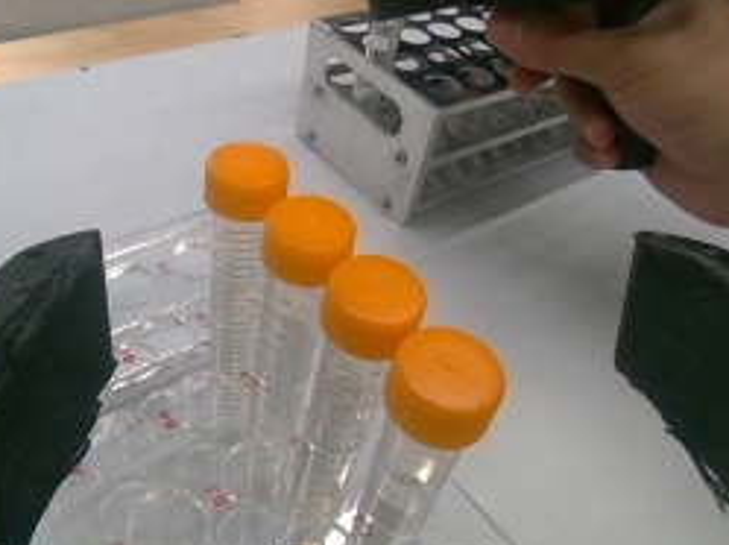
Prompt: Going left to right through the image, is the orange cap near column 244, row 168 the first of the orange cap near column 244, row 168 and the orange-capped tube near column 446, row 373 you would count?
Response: yes

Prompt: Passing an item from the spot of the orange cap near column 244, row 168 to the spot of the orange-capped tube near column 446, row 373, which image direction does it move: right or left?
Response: right

